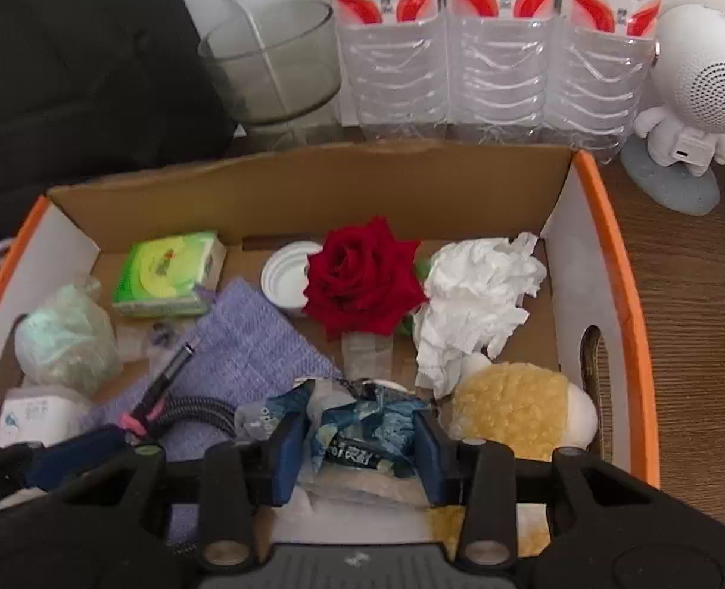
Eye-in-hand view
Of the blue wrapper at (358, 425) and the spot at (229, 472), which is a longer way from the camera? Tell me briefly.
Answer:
It's the blue wrapper at (358, 425).
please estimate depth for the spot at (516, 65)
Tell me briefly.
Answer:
Its depth is about 214 mm.
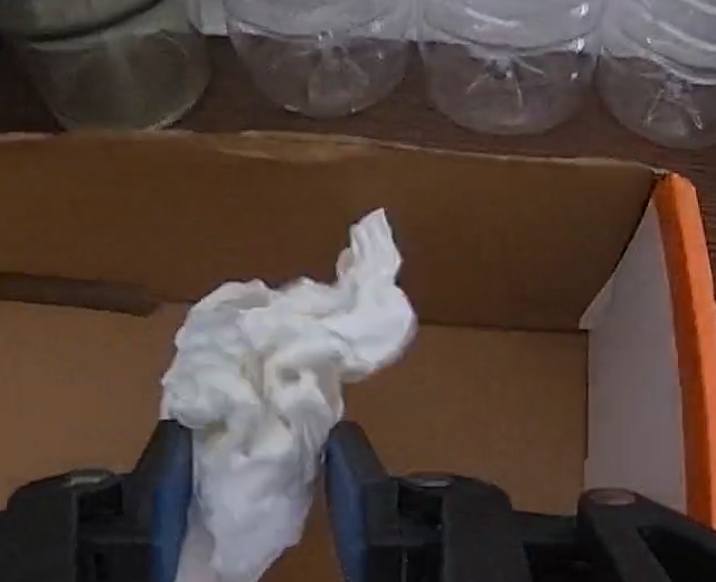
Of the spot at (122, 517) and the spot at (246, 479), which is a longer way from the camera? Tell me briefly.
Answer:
It's the spot at (246, 479).
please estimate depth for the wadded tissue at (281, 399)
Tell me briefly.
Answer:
Its depth is about 130 mm.
